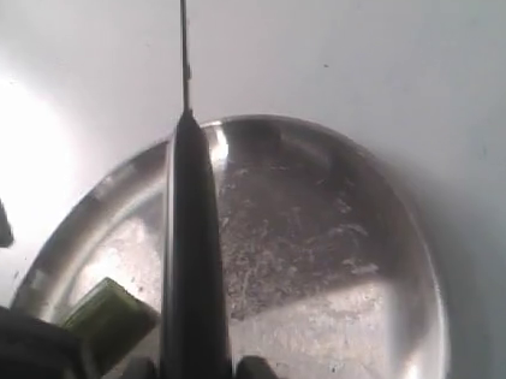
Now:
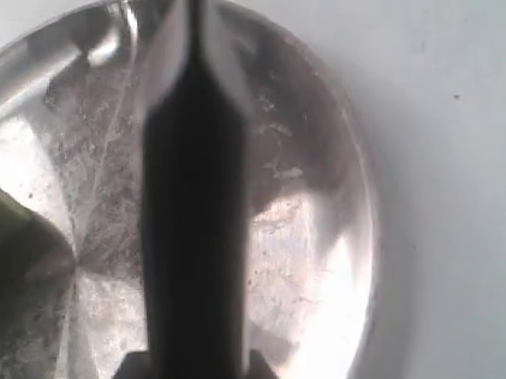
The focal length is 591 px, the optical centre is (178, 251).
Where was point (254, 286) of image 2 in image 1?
[337, 373]
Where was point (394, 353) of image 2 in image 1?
out of view
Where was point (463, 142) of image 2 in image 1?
out of view
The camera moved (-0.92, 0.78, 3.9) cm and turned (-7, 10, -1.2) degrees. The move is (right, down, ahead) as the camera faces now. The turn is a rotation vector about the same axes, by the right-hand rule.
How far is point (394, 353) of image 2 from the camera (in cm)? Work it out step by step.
In image 1: out of view, so can't triangulate
Estimated depth ≈ 21.0 cm
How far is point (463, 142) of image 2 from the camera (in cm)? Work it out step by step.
In image 1: out of view, so can't triangulate
Estimated depth ≈ 22.9 cm
